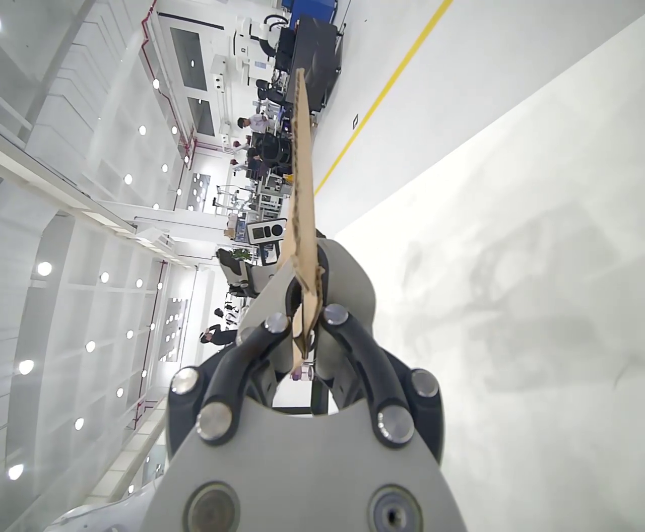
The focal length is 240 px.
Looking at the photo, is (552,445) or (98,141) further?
(98,141)

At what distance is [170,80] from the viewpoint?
20.256 ft

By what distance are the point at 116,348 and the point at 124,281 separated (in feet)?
5.231

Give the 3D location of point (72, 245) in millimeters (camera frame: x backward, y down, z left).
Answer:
(-4258, -179, 4526)

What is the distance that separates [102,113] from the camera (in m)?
4.263

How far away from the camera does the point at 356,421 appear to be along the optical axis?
0.194 feet

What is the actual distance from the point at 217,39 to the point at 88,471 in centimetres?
947.3

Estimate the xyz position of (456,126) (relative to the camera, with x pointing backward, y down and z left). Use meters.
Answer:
(-1.172, -0.661, -0.738)

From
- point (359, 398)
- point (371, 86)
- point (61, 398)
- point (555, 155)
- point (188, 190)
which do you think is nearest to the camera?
point (359, 398)

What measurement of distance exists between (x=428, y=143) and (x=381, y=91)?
1.078 m

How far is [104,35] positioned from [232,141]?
360.3 centimetres

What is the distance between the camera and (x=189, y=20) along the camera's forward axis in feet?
16.275

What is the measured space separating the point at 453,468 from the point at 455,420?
2.53 inches

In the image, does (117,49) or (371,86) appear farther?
(117,49)

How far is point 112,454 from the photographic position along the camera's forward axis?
14.863ft

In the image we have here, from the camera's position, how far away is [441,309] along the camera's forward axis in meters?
0.356

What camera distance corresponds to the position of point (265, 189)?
16.007ft

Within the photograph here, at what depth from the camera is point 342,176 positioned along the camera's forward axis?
9.044 feet

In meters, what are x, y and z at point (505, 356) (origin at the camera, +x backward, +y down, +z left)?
(-0.256, 0.116, -0.220)

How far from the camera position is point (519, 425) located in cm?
22.8

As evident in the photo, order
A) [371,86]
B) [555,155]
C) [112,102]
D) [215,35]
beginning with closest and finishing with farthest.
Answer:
[555,155], [371,86], [112,102], [215,35]

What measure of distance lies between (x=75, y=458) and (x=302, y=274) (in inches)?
279.21

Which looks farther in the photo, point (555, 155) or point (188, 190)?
point (188, 190)
